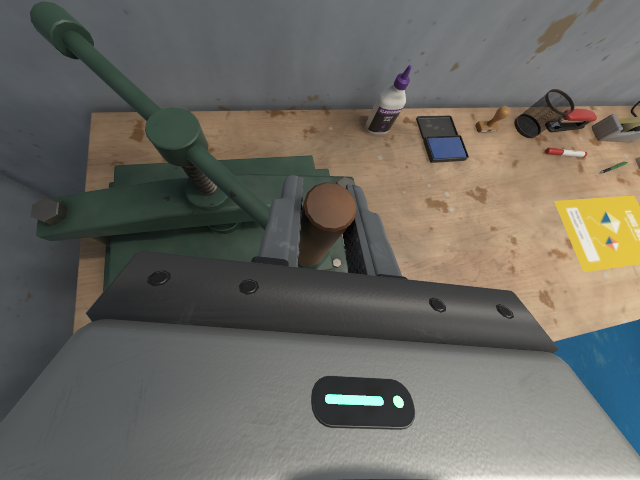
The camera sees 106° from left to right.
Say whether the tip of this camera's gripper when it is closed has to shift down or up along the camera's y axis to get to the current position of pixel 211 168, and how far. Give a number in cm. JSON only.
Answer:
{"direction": "up", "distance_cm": 3.4}

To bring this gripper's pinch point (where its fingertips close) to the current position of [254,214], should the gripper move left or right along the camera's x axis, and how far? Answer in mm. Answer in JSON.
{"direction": "left", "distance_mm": 57}

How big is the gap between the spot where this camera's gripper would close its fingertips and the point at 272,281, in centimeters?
9.7

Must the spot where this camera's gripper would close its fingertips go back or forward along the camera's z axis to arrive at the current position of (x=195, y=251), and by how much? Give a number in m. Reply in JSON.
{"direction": "forward", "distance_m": 0.240}

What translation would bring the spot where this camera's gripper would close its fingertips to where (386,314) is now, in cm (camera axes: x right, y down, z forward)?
(1.5, 4.7, -8.9)

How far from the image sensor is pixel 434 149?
63.8cm

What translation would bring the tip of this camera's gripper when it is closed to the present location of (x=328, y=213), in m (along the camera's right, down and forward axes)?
(0.002, 0.016, -0.041)

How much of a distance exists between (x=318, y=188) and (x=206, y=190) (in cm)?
23.5

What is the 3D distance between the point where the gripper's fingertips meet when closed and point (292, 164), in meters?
0.338

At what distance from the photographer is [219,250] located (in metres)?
0.396

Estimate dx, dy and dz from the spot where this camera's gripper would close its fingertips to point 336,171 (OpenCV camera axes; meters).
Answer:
(0.039, -0.138, 0.438)

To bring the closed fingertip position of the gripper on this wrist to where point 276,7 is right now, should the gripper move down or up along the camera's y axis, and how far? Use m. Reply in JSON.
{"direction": "up", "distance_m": 0.363}

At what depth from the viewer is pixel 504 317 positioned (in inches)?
2.64

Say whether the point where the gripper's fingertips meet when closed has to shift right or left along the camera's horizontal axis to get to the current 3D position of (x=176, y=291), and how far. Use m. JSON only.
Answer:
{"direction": "left", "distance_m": 0.034}

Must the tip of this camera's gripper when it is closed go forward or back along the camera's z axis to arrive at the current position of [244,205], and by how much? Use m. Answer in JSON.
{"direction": "forward", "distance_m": 0.058}

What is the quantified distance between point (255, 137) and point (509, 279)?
69.8 centimetres

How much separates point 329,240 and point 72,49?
0.313m

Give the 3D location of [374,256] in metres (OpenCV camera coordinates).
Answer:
(0.022, 0.007, 0.096)

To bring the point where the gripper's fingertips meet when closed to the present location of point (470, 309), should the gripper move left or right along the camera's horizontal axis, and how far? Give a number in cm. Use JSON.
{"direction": "right", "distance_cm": 4.0}

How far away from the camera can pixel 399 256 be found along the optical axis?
552mm
